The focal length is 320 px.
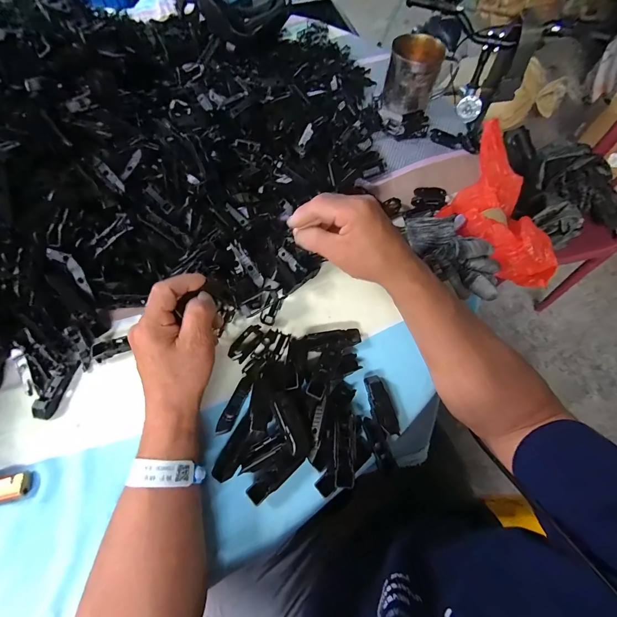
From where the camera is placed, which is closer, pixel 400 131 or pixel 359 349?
pixel 359 349

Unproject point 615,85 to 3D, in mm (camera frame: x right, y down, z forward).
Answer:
(1765, -1284, 1852)

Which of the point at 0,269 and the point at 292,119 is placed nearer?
the point at 0,269

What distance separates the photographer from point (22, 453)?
0.33 metres

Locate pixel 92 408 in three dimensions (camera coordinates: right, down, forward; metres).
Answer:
(-0.240, 0.111, 0.357)

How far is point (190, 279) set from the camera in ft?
1.05

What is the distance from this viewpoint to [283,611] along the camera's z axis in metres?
0.50

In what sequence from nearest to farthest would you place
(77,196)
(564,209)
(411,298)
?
(411,298) < (77,196) < (564,209)

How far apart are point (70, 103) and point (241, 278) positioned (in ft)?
1.01

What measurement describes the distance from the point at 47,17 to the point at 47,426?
0.59 metres

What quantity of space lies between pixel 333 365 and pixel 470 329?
148mm

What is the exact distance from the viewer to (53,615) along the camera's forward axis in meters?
0.28

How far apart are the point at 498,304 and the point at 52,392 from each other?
1.47 meters

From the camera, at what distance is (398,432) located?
13.67 inches

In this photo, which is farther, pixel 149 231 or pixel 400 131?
pixel 400 131

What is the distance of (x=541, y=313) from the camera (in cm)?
133.7

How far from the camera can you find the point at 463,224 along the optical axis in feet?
1.51

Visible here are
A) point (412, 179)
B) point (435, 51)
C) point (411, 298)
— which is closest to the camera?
point (411, 298)

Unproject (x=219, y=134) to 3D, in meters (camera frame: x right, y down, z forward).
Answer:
(-0.133, -0.260, 0.482)

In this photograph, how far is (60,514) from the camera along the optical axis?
31.3 centimetres

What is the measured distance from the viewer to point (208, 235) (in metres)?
0.41

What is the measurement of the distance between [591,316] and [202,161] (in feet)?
5.34

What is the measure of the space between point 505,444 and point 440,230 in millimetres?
266
